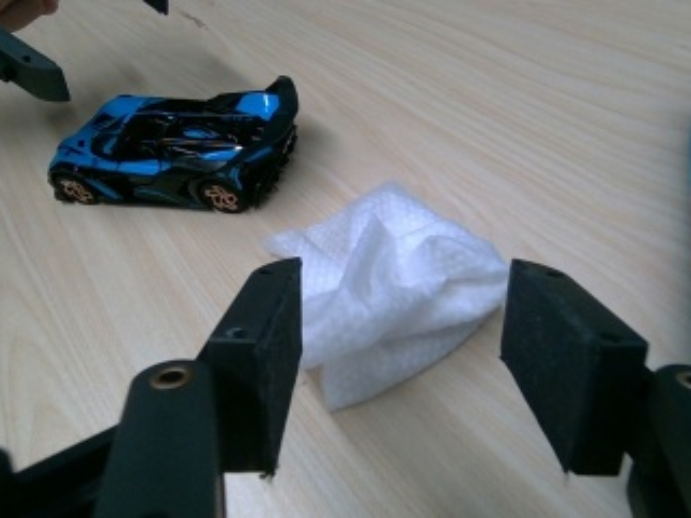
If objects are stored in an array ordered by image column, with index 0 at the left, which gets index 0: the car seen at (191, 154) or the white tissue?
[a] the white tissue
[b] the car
[b] the car
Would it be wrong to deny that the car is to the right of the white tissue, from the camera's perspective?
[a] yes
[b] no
[b] no
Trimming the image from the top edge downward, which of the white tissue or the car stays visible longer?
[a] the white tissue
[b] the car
[a] the white tissue
